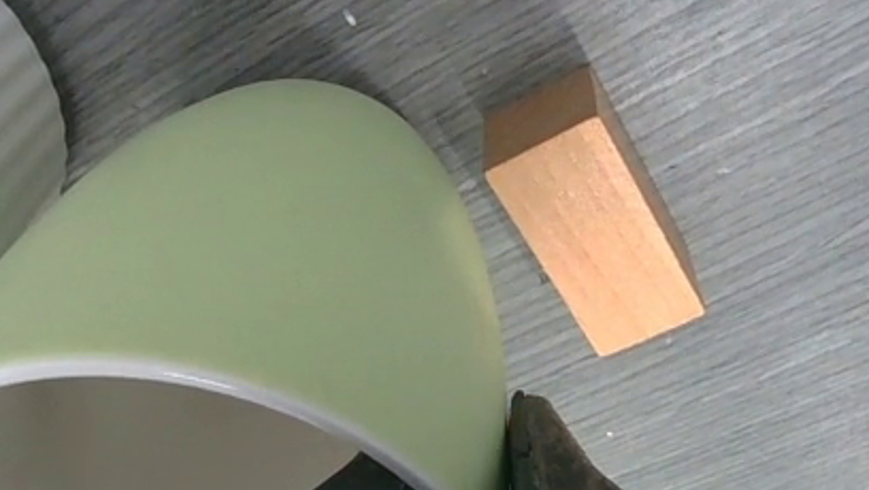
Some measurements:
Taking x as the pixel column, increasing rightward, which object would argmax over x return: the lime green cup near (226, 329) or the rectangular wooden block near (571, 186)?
the rectangular wooden block

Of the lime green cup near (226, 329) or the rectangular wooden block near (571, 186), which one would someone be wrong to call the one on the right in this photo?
the lime green cup

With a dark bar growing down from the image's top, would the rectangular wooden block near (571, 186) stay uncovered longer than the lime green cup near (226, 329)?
no

